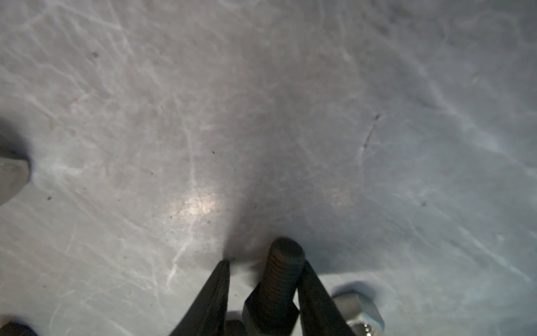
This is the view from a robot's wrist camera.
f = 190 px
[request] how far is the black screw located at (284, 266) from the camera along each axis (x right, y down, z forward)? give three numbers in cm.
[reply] (0.9, 4.1, 8.0)
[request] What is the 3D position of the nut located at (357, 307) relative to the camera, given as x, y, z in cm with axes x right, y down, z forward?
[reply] (4.8, 6.8, 9.5)
